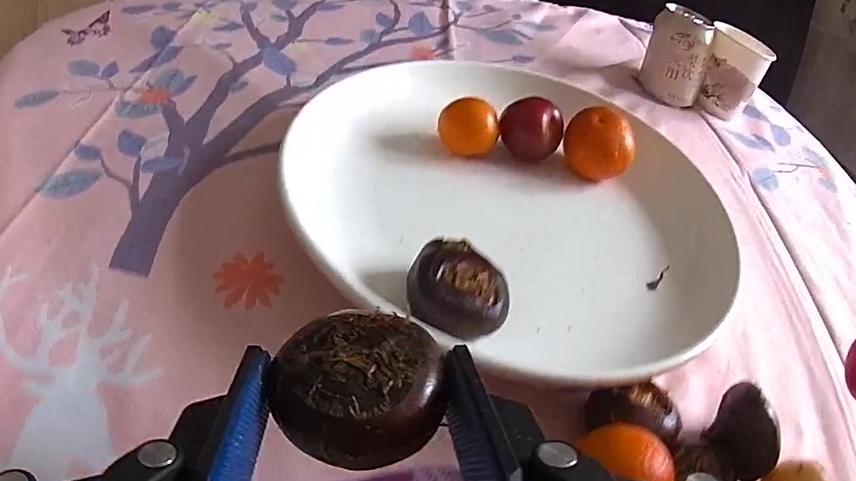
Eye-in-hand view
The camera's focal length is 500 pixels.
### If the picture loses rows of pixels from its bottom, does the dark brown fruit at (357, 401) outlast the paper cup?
No

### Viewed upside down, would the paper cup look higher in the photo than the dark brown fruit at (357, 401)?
No

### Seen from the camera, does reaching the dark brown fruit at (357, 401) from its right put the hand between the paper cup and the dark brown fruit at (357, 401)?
Yes

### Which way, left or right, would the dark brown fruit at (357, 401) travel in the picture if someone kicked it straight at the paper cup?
Right

